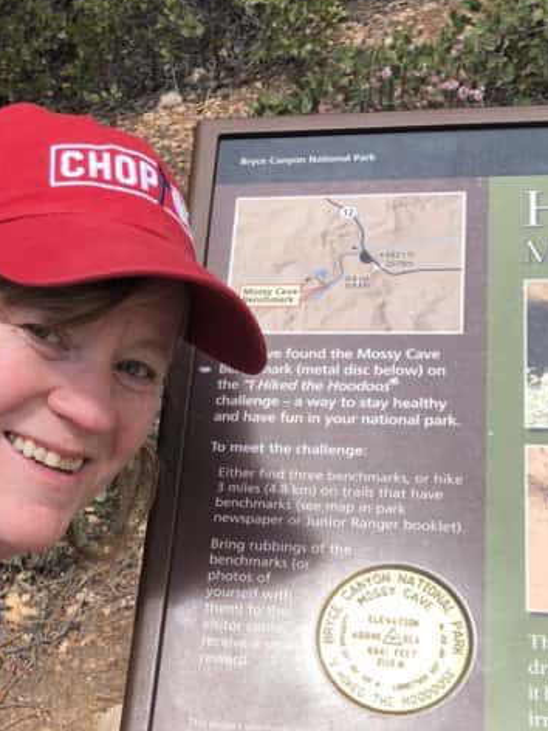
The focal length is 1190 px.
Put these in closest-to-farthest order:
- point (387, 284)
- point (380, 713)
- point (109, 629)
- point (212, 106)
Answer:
point (380, 713)
point (387, 284)
point (109, 629)
point (212, 106)

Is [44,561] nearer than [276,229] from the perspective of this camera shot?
No

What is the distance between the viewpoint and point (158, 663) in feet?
5.01

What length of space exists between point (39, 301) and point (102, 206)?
0.45 ft

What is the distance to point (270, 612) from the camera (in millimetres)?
1537

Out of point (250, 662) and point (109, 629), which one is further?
point (109, 629)

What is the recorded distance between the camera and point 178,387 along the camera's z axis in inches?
66.7

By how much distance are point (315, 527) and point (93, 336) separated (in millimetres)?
401

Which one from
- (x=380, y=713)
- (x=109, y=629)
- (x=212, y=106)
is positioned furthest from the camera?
(x=212, y=106)

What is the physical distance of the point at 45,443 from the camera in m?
1.39

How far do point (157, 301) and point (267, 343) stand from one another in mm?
278

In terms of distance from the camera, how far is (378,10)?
580 centimetres

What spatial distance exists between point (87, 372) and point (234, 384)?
0.33m

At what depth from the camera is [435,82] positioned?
4.27 metres

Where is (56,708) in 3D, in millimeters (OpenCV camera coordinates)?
(-557, 880, 2974)

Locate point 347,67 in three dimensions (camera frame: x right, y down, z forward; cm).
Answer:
(28, -114, 466)

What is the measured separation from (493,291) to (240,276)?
364 millimetres

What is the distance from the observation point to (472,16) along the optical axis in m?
5.28

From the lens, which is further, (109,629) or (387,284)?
(109,629)

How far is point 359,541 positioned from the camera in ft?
5.08

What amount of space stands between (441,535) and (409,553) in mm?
47

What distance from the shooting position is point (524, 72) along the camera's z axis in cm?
406

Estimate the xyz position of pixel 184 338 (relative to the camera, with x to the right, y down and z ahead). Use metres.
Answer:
(-0.12, -0.04, 1.64)
